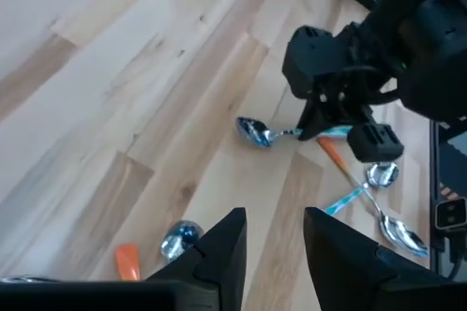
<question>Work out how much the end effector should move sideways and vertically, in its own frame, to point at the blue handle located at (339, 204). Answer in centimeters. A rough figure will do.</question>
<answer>10 centimeters to the right, 11 centimeters down</answer>
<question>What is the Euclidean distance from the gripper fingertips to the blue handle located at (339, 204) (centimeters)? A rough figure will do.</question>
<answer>Approx. 29 centimeters</answer>
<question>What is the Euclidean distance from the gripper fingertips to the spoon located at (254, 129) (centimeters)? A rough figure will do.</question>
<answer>Approx. 26 centimeters</answer>
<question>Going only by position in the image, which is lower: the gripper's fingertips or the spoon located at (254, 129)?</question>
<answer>The gripper's fingertips</answer>
